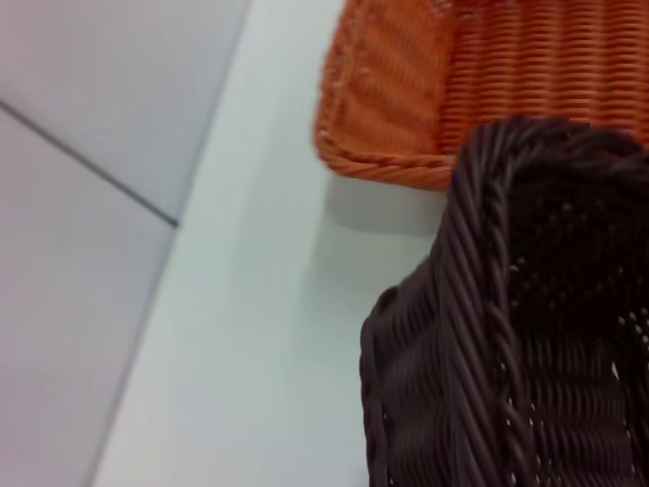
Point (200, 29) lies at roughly 58.7 centimetres from the camera.
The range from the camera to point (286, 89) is 57.1 centimetres.
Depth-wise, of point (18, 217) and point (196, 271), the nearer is point (18, 217).
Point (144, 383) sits 54.2 centimetres from the camera.
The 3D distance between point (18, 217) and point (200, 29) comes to 20.8 centimetres.
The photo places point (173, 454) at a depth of 50.4 centimetres.
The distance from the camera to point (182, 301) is 54.9 centimetres.
